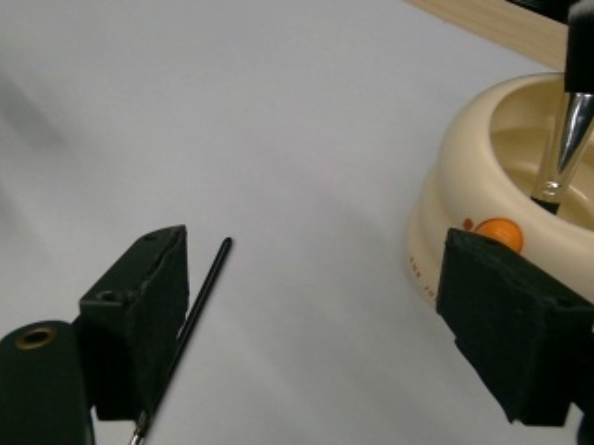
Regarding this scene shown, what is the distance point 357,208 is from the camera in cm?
25.4

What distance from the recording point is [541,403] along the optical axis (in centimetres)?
7.1

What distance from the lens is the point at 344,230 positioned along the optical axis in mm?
246

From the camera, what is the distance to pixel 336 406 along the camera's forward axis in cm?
19.6

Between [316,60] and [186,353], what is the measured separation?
0.246 meters

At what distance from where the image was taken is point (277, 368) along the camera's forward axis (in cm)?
20.6

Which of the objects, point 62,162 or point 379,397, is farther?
point 62,162

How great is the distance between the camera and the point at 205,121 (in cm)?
29.8

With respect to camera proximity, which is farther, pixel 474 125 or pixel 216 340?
pixel 216 340

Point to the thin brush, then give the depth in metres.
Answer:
(206,288), 0.228 metres

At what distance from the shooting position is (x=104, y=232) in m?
0.250

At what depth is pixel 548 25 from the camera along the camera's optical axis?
0.387 meters

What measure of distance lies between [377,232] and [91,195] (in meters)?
0.190

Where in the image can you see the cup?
[531, 195]

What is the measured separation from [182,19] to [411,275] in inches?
12.11

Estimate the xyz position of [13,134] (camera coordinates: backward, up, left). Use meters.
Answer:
(-0.298, 0.068, 0.219)

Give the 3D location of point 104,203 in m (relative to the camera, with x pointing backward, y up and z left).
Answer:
(-0.262, 0.013, 0.129)

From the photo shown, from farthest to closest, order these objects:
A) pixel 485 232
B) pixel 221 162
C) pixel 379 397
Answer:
pixel 221 162
pixel 379 397
pixel 485 232

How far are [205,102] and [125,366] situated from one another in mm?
271
